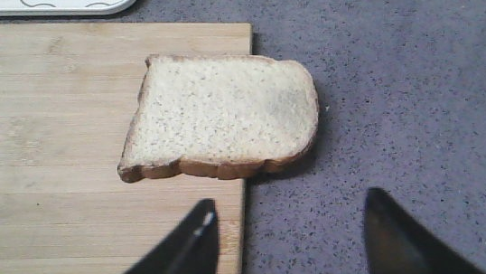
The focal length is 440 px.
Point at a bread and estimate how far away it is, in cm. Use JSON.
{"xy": [218, 116], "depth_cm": 33.0}
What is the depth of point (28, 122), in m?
0.346
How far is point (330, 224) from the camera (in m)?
0.311
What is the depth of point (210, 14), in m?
0.451
